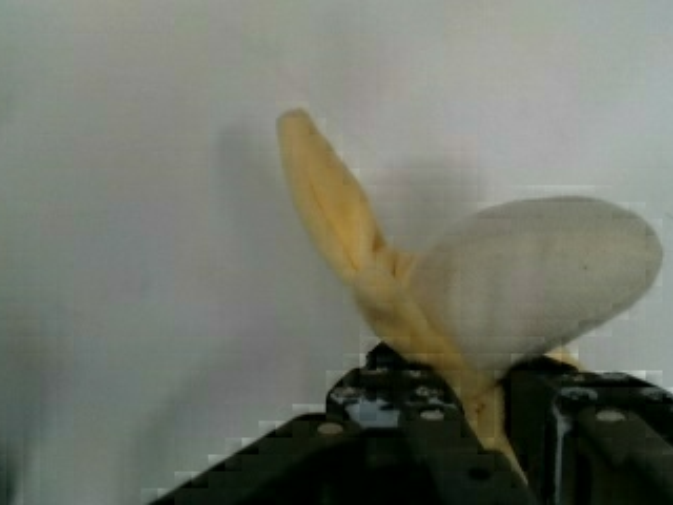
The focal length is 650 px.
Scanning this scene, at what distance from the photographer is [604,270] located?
15.1 cm

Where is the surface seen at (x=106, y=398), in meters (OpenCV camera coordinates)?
(-0.069, 0.044, 0.195)

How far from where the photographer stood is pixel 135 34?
0.199 metres

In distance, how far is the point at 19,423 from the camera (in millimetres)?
195

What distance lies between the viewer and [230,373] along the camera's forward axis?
0.641 feet

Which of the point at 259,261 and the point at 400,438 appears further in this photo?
the point at 259,261

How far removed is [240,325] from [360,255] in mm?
47

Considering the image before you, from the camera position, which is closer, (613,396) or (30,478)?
(613,396)

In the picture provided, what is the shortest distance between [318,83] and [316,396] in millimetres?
96

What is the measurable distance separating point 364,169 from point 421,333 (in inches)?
2.43

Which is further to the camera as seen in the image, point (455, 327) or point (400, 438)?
point (455, 327)

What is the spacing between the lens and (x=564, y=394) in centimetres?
13.0

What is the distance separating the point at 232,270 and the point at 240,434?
0.161 feet

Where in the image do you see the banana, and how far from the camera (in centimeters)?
[461,285], 15.7 centimeters

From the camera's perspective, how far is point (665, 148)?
0.198 metres

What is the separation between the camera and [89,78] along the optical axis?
19.8 cm

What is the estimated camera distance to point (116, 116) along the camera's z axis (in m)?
0.199

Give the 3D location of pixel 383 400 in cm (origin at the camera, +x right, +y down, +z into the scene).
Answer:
(0.9, 2.8, 12.3)
